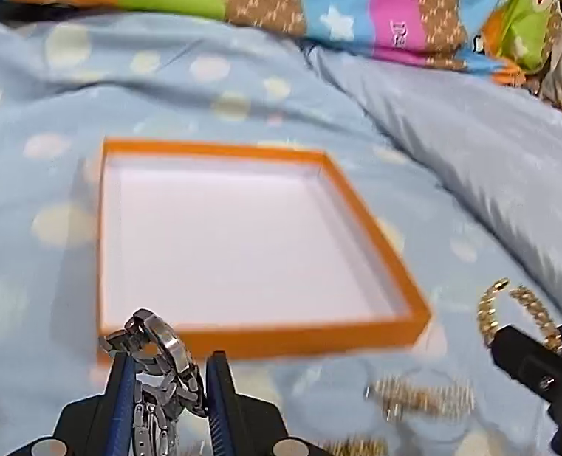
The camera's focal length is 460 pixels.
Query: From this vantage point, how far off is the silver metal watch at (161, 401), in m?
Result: Depth: 0.113 metres.
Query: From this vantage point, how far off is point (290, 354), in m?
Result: Depth: 0.258 metres.
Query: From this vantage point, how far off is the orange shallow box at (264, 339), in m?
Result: Depth: 0.243 metres.
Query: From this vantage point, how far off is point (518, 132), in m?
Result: Depth: 0.679 metres.
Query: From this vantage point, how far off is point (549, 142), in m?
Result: Depth: 0.709 metres.
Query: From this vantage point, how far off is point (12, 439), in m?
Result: Depth: 0.173 metres.
